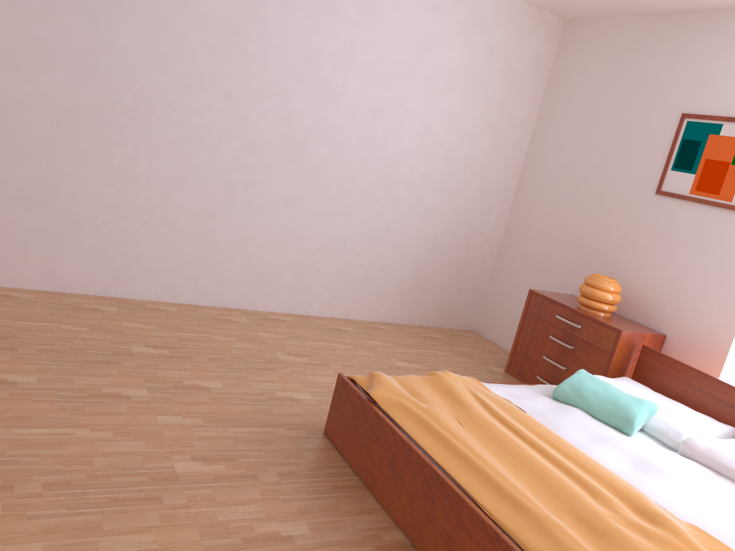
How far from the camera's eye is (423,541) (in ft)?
7.10

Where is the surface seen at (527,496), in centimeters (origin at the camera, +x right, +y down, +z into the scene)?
(51, 71, 205)

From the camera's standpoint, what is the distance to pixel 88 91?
3614 mm

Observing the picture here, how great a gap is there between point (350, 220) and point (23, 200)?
209 centimetres

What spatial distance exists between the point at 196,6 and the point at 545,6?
2.55m

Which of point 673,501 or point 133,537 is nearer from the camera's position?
point 133,537

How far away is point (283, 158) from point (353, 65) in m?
0.79

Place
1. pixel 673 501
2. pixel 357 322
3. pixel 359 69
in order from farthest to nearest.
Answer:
pixel 357 322, pixel 359 69, pixel 673 501

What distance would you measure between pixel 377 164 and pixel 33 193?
222cm

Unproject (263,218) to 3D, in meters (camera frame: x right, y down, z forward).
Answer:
(-0.71, -0.39, 4.30)

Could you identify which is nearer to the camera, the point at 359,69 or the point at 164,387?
the point at 164,387

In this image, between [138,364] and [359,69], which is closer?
[138,364]

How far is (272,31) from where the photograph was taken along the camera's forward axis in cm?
398

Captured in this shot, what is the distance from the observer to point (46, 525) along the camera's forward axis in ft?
6.13

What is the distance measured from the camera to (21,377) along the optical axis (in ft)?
8.88

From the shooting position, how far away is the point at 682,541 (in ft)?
6.49

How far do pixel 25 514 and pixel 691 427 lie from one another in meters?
2.80

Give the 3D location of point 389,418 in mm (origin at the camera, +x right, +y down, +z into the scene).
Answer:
(87, 566, 2516)

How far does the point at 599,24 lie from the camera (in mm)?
4660

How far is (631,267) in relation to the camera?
418 cm

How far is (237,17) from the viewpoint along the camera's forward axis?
3867 mm

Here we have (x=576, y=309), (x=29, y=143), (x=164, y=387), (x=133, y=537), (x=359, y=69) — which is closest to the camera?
(x=133, y=537)

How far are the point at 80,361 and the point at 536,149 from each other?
12.1 ft
